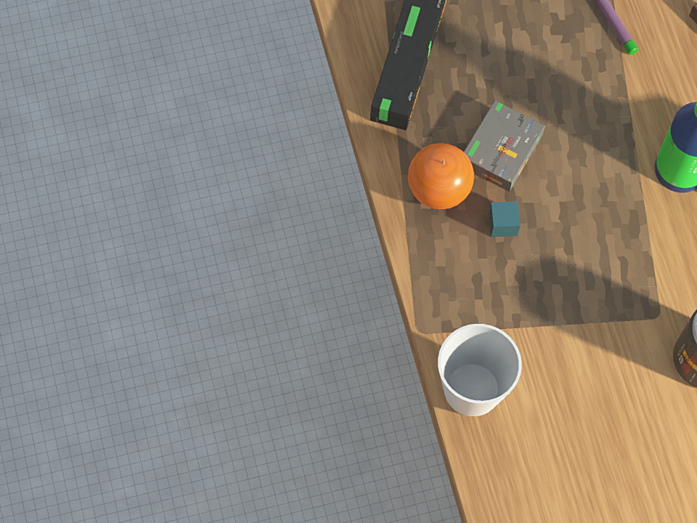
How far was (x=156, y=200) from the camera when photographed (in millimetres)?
2763

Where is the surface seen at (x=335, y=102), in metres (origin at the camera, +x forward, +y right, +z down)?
(2.834, -0.022, -0.257)

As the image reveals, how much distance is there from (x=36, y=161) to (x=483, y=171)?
97.3cm

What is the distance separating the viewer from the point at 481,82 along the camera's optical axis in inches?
83.81

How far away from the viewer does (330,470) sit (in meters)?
2.61

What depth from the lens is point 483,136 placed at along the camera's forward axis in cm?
207.2

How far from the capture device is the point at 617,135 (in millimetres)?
2106

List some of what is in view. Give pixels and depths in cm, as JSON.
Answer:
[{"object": "box", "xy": [503, 144], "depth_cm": 206.9}, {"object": "cup", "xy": [478, 368], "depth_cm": 198.9}]

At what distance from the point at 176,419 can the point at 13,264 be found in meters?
0.36

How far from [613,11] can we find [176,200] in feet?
2.89

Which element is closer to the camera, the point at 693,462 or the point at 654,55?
the point at 693,462

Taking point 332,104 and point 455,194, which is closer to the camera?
point 455,194

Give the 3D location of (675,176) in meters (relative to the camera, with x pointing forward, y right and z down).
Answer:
(2.046, 0.382, -0.100)

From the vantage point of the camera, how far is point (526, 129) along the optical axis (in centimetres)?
207.7

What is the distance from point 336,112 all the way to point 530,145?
80.0 centimetres

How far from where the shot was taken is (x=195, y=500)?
2585 millimetres

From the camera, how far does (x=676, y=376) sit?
1995 millimetres

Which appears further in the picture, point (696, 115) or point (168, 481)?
point (168, 481)
